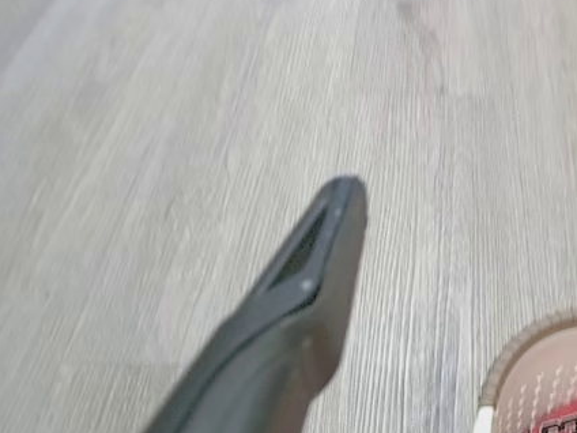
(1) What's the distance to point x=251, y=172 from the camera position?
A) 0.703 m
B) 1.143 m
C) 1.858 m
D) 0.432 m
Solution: A
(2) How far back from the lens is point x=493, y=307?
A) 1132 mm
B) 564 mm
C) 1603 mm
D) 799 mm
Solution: B
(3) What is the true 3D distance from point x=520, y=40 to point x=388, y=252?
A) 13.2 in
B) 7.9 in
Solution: A
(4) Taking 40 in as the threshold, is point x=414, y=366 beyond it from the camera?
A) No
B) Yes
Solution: A
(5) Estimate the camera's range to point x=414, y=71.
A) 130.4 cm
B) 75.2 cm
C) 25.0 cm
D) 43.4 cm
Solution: B
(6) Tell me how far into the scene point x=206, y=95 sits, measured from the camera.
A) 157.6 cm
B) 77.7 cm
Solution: B
